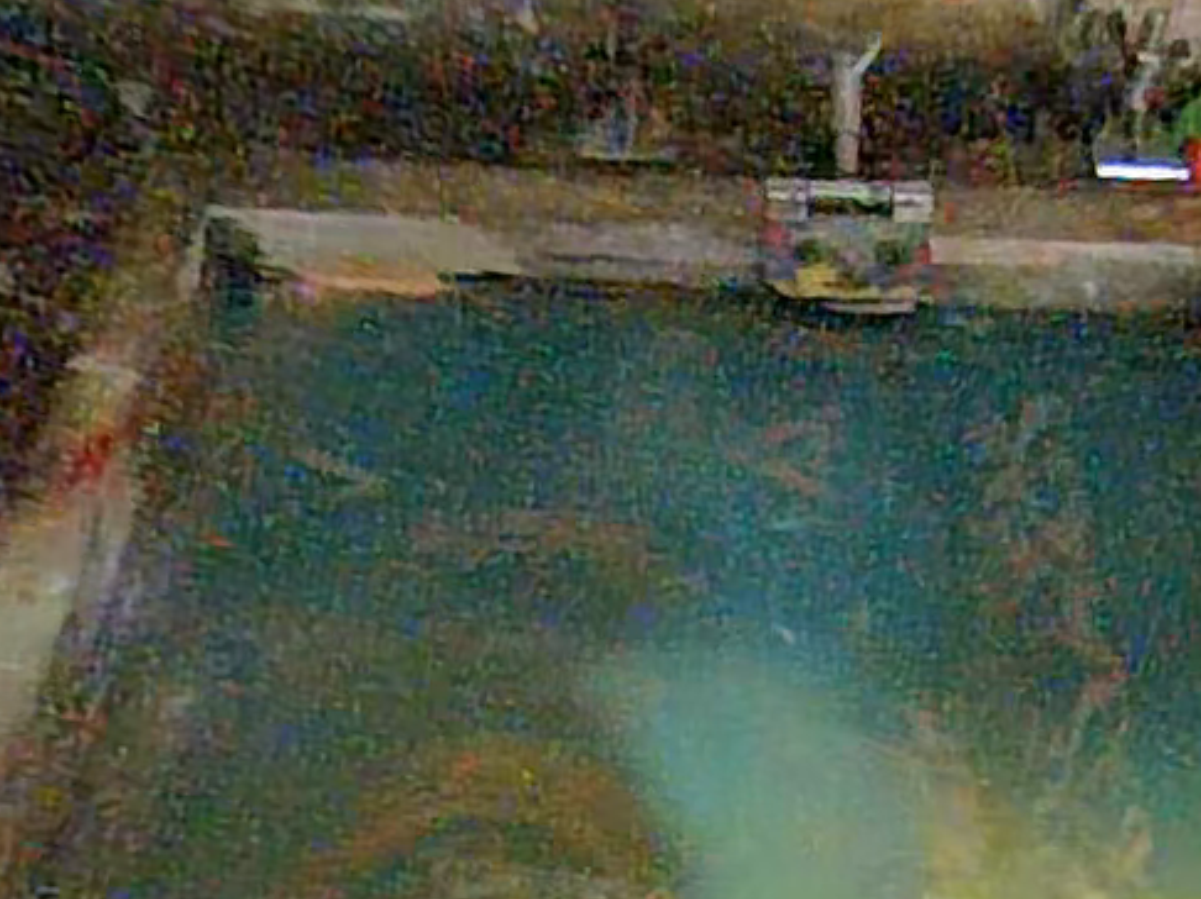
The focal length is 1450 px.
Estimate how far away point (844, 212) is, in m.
0.531
